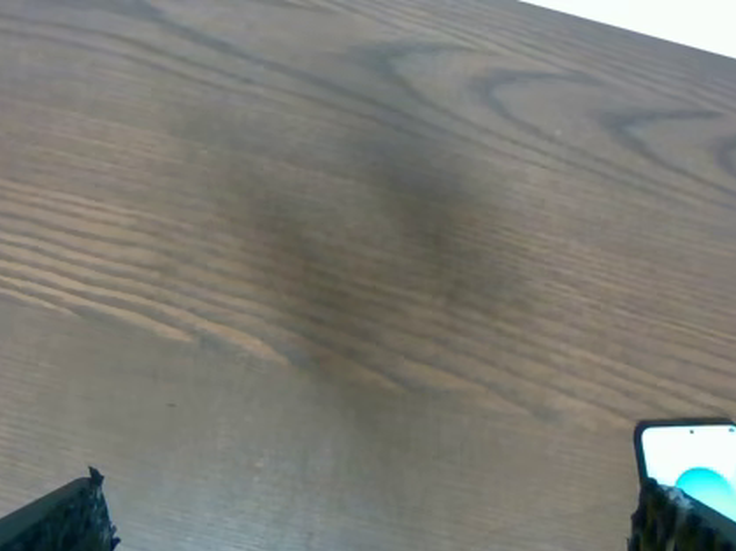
Is the phone near (694, 450) within a radius of 0.8 m around the gripper fingertips? Write 1 for yes and 0 for no.
=> 1
